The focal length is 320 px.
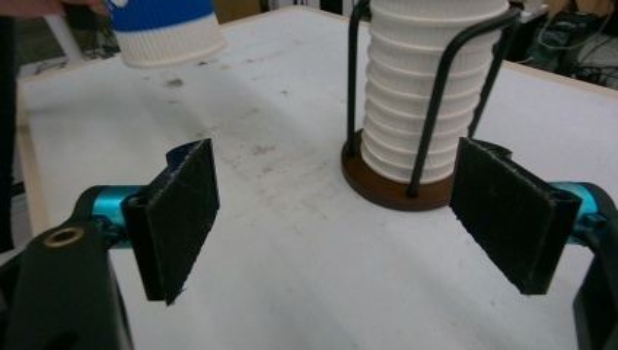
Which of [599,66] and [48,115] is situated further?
[599,66]

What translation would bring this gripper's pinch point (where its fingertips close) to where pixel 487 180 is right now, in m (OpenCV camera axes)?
(0.042, -0.007, -0.022)

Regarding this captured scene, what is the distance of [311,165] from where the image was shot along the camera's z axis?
0.278m

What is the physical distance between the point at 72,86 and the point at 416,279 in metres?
0.498

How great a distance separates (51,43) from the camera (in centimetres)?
205.4

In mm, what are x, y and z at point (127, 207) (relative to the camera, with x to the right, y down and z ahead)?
(-40, 7, 70)

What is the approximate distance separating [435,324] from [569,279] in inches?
3.50

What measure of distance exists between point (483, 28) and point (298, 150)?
178mm

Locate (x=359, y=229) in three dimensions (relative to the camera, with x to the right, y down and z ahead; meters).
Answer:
(0.036, 0.038, 0.223)

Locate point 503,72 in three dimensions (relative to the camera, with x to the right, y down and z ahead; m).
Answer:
(0.245, -0.130, 0.394)

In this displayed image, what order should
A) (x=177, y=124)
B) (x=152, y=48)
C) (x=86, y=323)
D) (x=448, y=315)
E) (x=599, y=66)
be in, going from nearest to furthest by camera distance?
(x=86, y=323) → (x=448, y=315) → (x=152, y=48) → (x=177, y=124) → (x=599, y=66)

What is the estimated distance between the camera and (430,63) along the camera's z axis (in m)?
0.178

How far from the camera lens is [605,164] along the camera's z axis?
259 millimetres

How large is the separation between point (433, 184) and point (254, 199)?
5.39 inches

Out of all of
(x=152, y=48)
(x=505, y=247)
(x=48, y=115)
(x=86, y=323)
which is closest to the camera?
(x=86, y=323)

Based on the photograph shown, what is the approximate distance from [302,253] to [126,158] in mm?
206

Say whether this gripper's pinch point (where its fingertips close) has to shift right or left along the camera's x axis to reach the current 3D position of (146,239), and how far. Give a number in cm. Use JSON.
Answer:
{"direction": "left", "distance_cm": 4.6}

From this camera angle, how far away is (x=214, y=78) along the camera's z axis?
0.428 m

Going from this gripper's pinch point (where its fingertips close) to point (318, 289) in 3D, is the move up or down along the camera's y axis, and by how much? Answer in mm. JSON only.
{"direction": "down", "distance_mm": 61}

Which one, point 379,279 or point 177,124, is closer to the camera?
point 379,279

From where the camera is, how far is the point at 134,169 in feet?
0.948

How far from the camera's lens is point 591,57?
1.622 metres

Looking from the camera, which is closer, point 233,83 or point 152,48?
point 152,48

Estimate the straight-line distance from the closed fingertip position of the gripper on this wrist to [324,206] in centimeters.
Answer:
13.0

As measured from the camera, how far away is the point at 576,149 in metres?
0.275

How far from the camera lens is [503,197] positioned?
3.31 inches

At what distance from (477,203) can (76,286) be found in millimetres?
100
